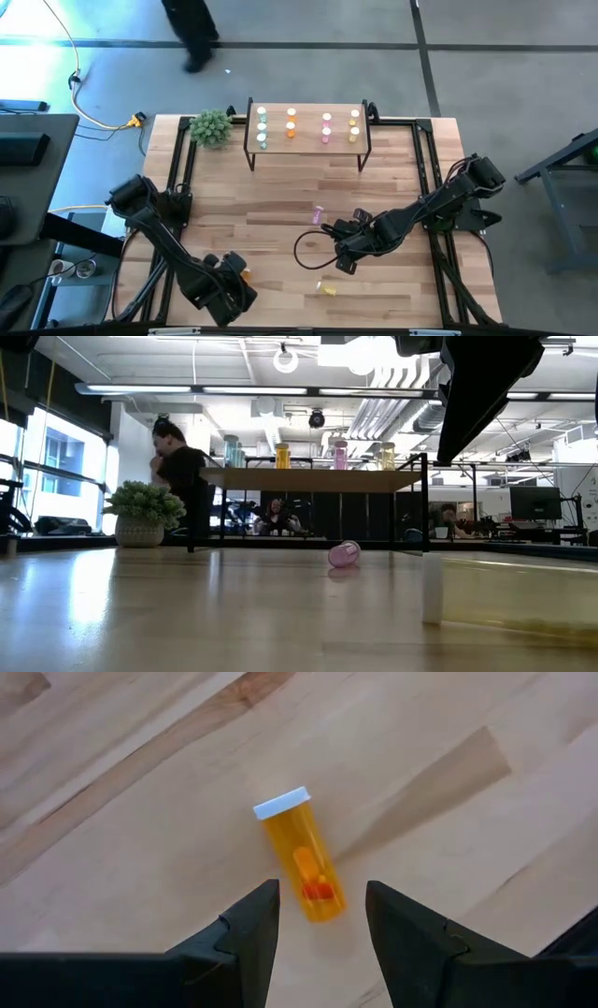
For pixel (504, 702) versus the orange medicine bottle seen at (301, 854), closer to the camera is the orange medicine bottle seen at (301, 854).
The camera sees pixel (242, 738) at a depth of 15.9 centimetres.
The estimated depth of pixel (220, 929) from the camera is 6.8 centimetres.
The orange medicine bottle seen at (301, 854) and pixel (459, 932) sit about 9.1 centimetres from each other.
